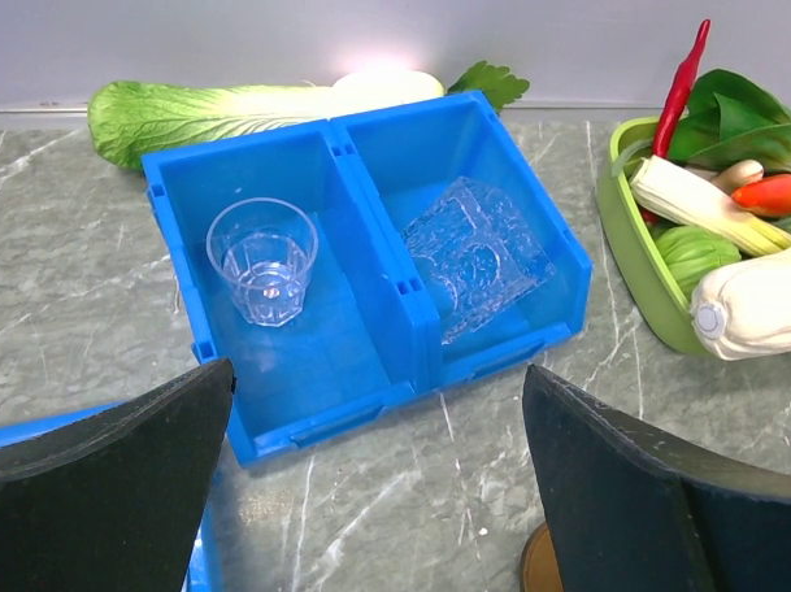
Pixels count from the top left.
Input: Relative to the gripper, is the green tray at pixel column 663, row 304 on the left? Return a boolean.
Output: False
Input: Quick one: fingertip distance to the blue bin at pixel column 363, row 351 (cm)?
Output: 31.5 cm.
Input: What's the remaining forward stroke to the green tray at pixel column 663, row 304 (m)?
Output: 0.238 m forward.
